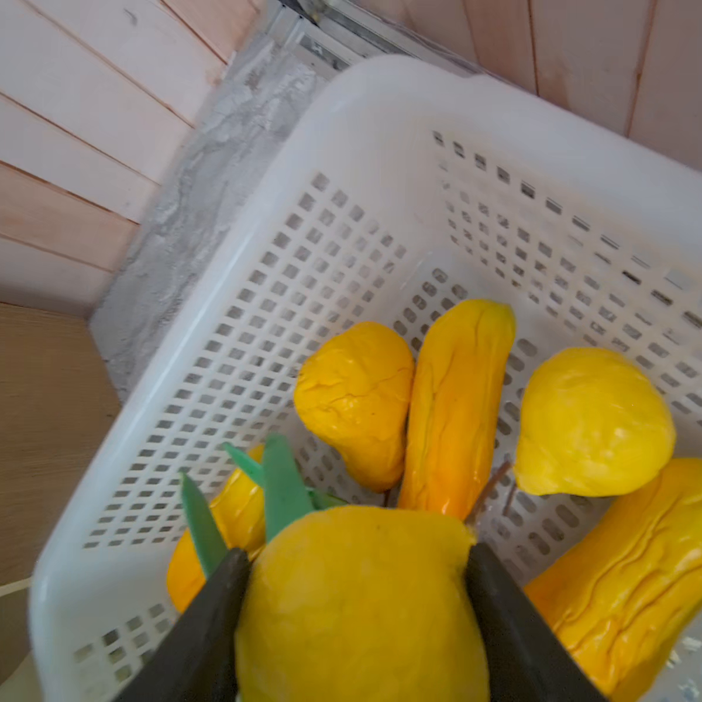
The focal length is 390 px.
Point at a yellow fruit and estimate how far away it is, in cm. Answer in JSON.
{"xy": [358, 622], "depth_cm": 7.1}
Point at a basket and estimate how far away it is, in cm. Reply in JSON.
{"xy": [440, 191], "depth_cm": 19.1}
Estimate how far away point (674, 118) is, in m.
0.200
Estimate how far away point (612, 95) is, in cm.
22.1
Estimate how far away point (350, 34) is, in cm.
33.6
